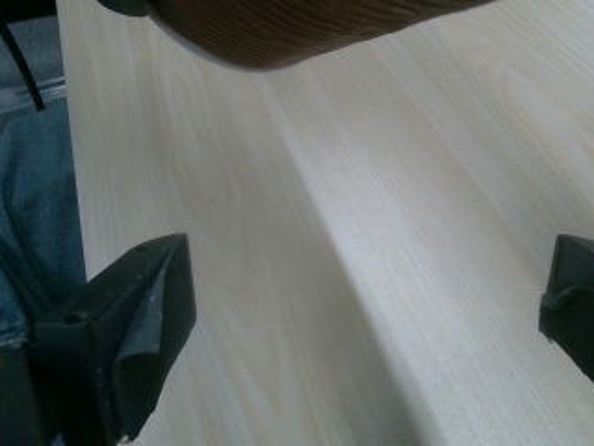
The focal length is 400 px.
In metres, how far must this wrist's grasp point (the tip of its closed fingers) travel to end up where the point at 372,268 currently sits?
0.07

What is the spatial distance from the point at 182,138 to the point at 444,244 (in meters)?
0.15

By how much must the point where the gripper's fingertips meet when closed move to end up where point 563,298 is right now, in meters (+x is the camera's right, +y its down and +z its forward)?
(0.038, 0.009, -0.031)

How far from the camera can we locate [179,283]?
81 mm

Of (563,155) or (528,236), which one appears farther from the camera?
(563,155)

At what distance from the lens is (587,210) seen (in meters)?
0.18

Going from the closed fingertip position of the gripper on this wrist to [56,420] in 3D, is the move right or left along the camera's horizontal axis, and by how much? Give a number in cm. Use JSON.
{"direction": "left", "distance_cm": 5.1}

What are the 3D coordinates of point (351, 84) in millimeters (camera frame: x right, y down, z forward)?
(34, -84, 244)

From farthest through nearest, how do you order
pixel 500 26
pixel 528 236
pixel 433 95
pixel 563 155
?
pixel 500 26 → pixel 433 95 → pixel 563 155 → pixel 528 236

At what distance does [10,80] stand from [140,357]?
1.53 m

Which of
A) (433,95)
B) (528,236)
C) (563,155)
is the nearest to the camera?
(528,236)

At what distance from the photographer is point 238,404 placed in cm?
15.5

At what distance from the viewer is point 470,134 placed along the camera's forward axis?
21.6 centimetres

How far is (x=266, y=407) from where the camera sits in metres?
0.15

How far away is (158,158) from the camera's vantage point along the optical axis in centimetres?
22.4

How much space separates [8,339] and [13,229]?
7.2 centimetres

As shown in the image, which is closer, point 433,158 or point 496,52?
point 433,158

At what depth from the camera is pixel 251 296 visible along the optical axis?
178mm

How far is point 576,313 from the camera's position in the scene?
77 millimetres

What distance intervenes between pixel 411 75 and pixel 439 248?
0.12m

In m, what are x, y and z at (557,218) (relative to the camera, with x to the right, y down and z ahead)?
(0.126, -0.002, 0.185)

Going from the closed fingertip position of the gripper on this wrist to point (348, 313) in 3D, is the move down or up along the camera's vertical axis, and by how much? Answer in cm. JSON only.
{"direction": "down", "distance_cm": 3.2}

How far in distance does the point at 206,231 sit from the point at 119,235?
1.65 inches

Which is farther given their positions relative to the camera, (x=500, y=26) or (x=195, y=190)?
(x=500, y=26)

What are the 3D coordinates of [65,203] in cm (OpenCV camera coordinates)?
(-15.4, -1.3, 28.2)

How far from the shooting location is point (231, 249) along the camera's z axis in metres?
0.19

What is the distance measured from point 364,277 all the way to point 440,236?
42mm
